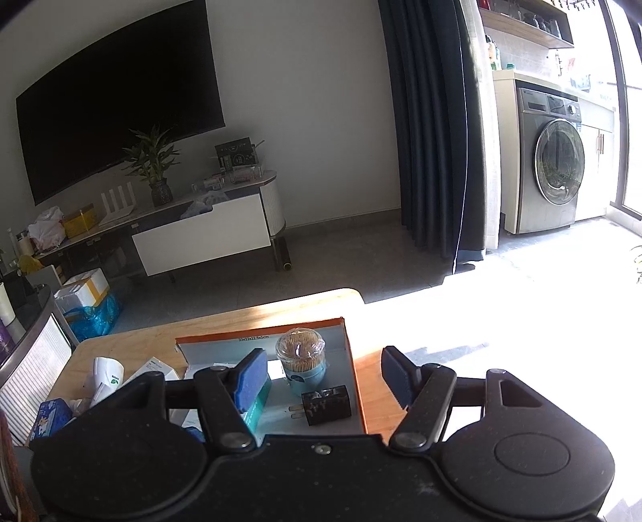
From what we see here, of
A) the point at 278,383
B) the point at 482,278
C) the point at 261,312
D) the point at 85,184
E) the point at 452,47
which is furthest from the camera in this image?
the point at 85,184

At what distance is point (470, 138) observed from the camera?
0.927 m

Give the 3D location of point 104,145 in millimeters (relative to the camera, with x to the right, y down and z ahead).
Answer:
(-1153, -724, 1155)

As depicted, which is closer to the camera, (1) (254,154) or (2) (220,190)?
(2) (220,190)

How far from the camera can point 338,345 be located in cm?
36.4

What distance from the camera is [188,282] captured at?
1455 millimetres

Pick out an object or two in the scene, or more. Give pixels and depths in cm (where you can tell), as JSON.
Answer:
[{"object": "blue tin", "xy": [48, 417]}, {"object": "black charger", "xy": [325, 405], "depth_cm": 26.5}, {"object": "jar", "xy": [300, 353], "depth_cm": 28.3}]

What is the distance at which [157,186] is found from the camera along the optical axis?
3.985 ft

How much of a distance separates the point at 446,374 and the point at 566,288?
4.305 feet

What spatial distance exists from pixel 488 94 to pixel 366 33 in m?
0.725

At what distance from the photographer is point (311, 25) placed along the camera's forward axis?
3.586ft

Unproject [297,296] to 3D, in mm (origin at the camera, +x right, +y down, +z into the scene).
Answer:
(-99, 58, 1205)

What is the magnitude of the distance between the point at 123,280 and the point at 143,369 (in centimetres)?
134.8

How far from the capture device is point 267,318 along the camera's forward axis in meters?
0.459

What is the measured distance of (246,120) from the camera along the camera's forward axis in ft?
4.329

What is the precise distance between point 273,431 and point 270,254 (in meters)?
1.349

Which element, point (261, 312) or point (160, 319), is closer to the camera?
point (261, 312)

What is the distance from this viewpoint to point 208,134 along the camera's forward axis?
1.316m
